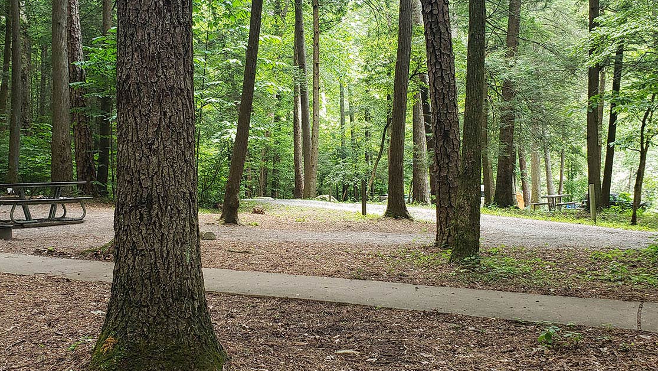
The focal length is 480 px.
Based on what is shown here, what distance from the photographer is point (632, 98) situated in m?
11.3

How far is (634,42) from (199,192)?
14864mm

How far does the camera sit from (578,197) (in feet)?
106

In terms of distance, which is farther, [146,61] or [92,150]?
[92,150]

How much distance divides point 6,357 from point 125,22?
249 cm

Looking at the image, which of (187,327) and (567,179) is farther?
(567,179)

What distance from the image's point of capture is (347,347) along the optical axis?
367 centimetres

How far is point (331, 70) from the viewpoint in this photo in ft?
94.1

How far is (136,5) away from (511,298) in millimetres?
4380

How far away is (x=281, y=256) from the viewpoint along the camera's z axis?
733 centimetres

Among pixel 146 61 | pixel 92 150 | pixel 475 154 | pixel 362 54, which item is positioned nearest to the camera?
pixel 146 61

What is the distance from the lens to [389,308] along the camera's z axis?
4655 mm

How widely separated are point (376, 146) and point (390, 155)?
59.0ft

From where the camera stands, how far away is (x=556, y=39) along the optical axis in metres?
20.2

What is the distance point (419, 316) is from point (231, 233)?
599 centimetres

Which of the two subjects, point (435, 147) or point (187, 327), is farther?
point (435, 147)

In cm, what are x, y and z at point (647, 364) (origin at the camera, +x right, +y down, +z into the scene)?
(214, 120, 344)

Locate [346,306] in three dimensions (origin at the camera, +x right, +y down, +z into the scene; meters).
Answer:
(0.16, 1.16, 4.69)

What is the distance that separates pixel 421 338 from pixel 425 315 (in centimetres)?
58

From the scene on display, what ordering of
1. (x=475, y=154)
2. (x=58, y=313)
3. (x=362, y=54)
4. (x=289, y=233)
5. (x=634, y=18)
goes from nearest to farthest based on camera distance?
(x=58, y=313), (x=475, y=154), (x=289, y=233), (x=634, y=18), (x=362, y=54)

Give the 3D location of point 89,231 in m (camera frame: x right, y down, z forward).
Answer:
(-4.88, 0.93, 9.46)

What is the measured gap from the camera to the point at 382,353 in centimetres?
358

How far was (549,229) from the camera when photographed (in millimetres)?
11469
